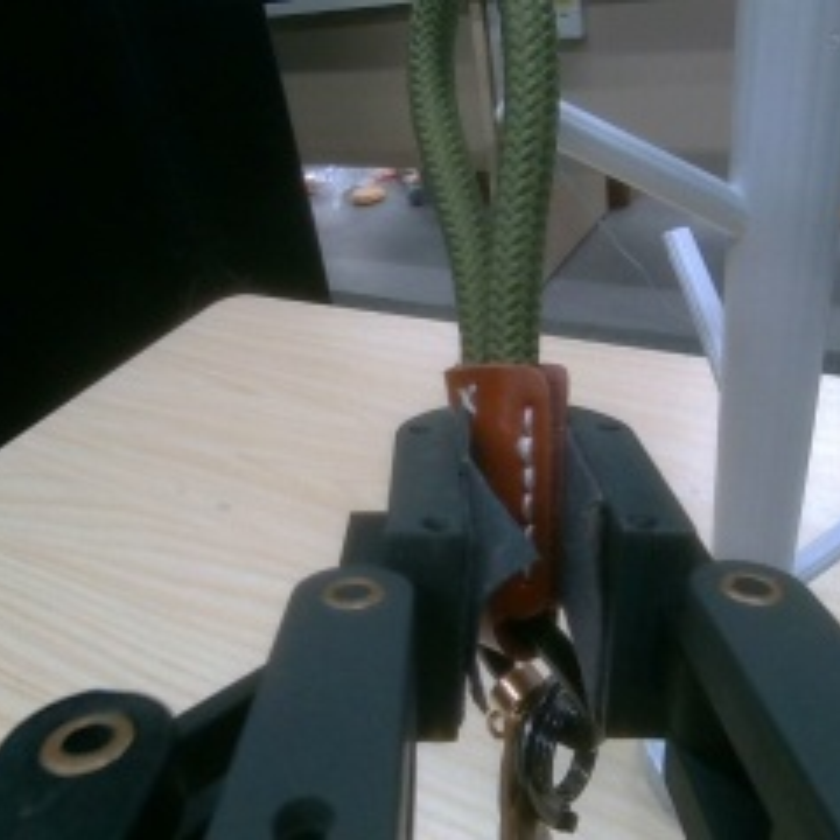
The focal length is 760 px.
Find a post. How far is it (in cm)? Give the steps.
Pixel: (782, 264)
Edge pixels: (727, 280), (831, 285)
Apparent size = √((831 - 727)² + (285 - 280)²) = 104 px
Actual size ≈ 1.9 cm
Depth = focal length × actual size / apparent size = 760 × 1.9 / 104 = 13.9 cm
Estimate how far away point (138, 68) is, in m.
1.06
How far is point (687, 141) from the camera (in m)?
1.47
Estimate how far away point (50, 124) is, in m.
0.97
